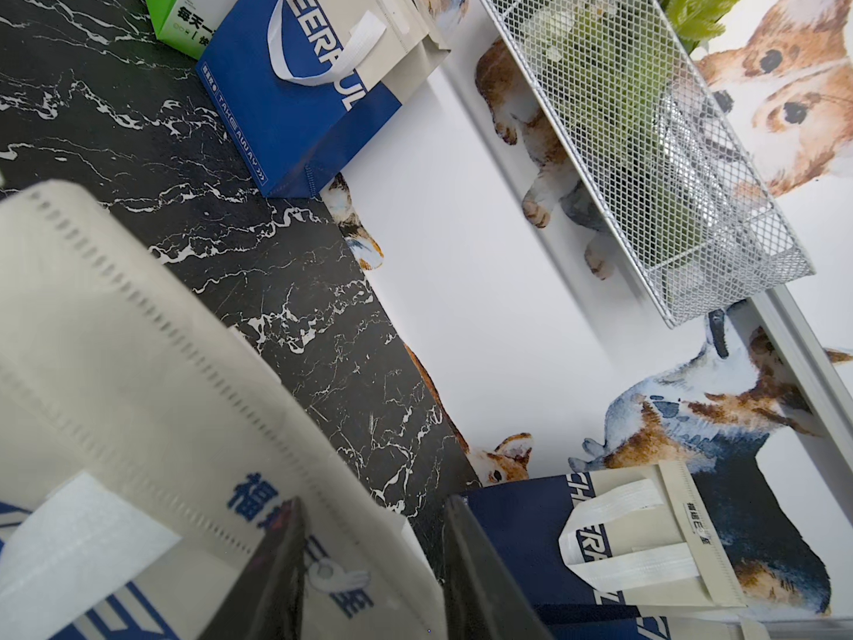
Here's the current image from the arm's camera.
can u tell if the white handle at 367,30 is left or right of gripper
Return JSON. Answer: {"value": "left"}
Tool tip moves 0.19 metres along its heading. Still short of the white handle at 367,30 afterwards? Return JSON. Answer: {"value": true}
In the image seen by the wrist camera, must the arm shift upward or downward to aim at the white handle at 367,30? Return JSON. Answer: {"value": "up"}
